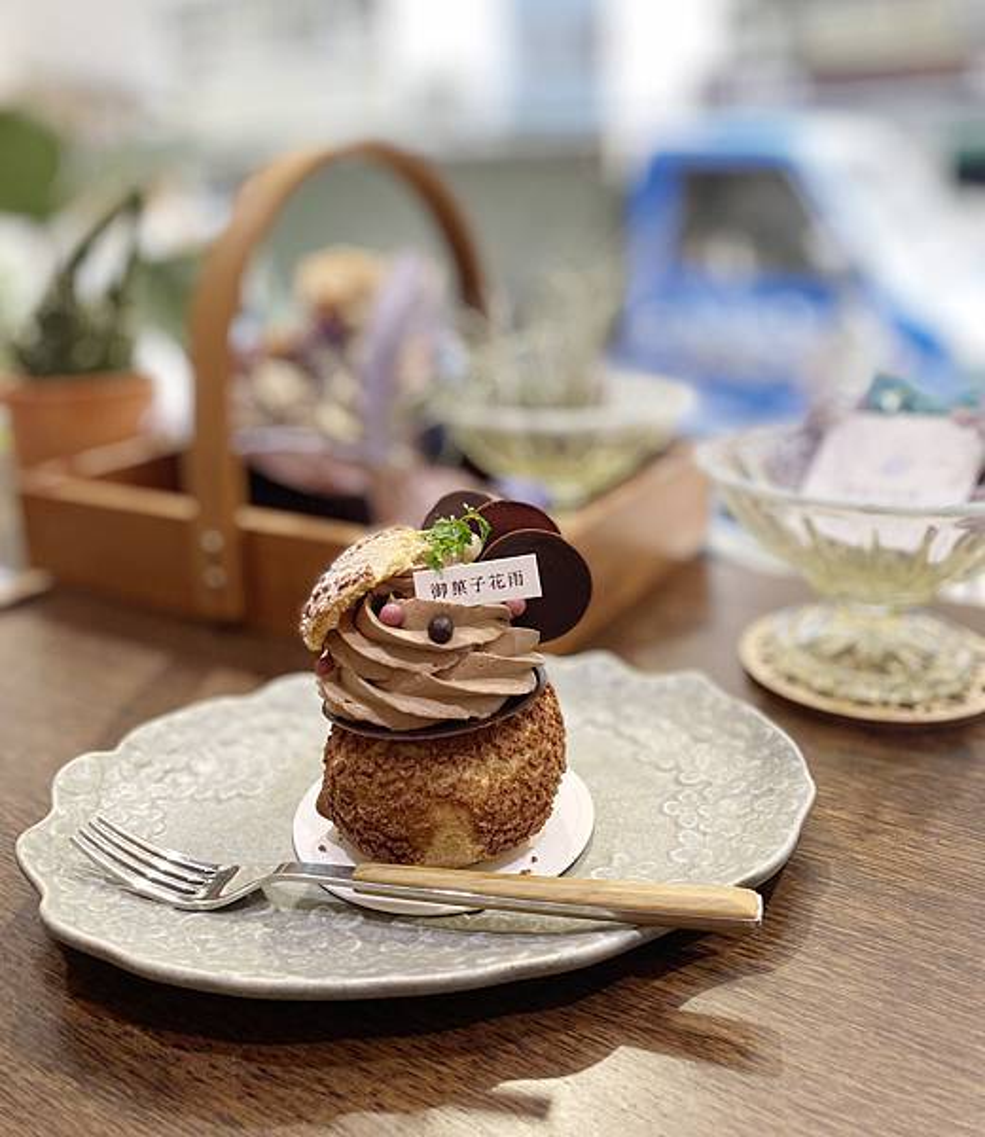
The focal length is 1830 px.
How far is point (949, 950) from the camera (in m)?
0.489
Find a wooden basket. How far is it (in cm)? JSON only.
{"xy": [283, 552], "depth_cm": 71.0}
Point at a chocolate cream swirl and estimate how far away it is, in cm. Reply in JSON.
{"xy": [425, 664], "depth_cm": 49.5}
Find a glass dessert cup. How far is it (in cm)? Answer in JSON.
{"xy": [571, 436], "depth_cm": 76.8}
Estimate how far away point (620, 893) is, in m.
0.473
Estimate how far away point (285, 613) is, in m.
0.718
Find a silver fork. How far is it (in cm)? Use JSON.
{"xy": [413, 884], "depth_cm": 48.4}
